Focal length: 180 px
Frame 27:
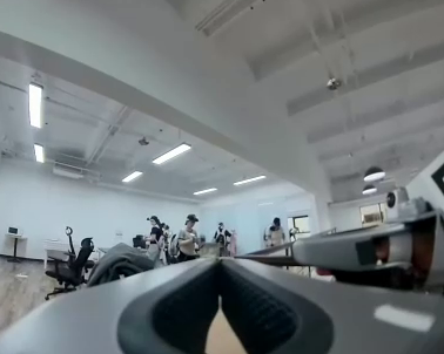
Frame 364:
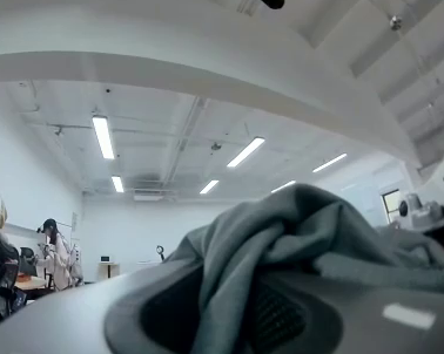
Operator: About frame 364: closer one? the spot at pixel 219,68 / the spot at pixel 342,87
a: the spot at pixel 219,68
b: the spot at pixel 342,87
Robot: a
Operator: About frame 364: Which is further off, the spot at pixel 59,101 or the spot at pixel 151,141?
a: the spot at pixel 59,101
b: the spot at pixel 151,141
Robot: b
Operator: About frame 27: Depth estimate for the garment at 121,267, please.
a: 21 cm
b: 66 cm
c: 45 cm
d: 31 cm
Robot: c
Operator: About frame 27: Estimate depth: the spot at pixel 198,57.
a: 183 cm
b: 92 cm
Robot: a
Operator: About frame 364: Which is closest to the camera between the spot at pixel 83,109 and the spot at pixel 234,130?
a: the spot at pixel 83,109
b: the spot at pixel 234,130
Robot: a
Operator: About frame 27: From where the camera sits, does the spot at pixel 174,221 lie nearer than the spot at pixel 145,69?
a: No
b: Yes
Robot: a
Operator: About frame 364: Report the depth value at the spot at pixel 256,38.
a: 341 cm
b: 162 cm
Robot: b
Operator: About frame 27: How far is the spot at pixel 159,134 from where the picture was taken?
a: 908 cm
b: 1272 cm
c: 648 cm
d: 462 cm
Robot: d
